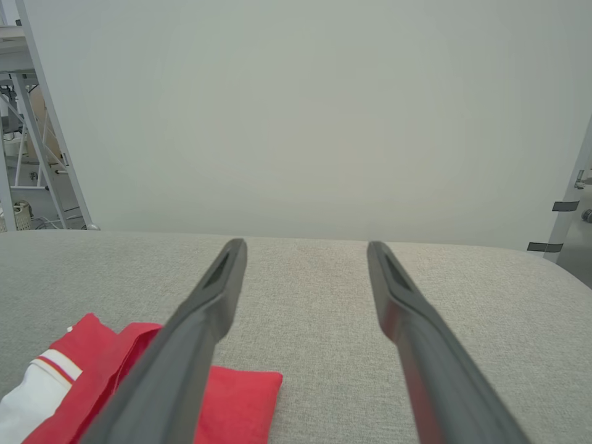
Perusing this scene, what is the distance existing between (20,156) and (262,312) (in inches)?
115.23

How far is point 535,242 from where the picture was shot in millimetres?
640

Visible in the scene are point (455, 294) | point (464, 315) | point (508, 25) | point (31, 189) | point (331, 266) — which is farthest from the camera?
point (31, 189)

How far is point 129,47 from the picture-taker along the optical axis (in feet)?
2.147

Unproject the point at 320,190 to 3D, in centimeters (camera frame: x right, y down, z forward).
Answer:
(5.6, -7.3, 69.9)

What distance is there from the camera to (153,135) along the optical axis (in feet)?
2.416

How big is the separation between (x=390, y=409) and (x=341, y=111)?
53.2 centimetres

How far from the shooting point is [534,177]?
0.587 m

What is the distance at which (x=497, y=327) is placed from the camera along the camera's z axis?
0.318m

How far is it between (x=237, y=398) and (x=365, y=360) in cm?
12.0

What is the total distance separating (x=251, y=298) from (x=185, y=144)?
0.506 metres

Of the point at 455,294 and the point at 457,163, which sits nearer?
the point at 455,294

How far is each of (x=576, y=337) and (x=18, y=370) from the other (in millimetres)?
559

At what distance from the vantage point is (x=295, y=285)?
0.387m

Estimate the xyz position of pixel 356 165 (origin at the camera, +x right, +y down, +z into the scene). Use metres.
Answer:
(0.131, -0.122, 0.657)

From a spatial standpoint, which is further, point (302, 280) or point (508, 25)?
point (508, 25)

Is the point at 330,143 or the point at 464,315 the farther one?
the point at 330,143

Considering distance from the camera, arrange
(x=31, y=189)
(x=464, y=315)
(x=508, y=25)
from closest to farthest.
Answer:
(x=464, y=315), (x=508, y=25), (x=31, y=189)

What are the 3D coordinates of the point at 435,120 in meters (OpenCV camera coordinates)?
(0.270, -0.197, 0.584)

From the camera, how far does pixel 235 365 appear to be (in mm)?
277

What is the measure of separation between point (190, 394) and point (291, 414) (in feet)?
0.684

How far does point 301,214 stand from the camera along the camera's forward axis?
73.7cm

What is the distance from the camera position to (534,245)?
0.644 metres
